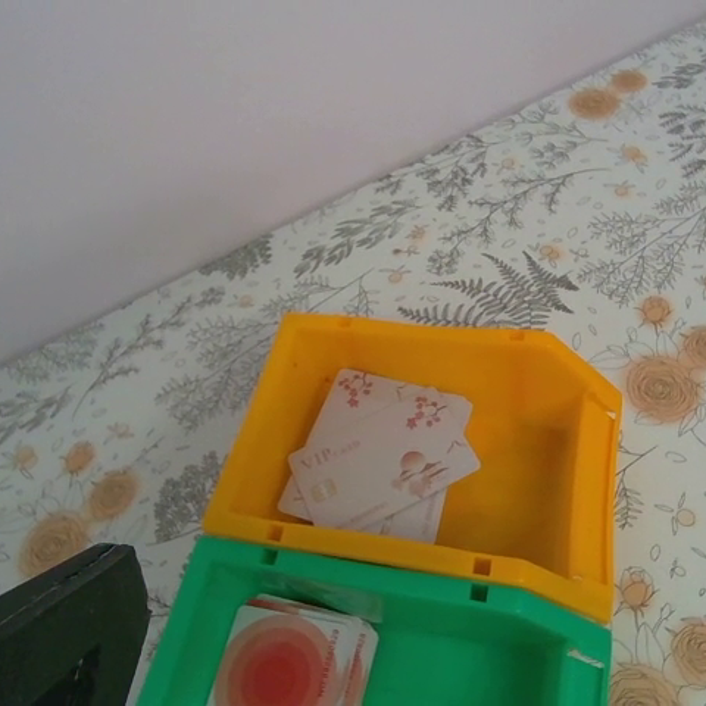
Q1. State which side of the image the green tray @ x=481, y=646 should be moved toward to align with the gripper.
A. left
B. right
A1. A. left

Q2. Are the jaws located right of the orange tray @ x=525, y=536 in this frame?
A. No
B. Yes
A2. A. No

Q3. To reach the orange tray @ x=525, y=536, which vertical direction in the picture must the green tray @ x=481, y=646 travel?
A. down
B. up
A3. B. up

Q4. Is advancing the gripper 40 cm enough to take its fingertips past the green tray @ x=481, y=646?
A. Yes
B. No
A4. A. Yes

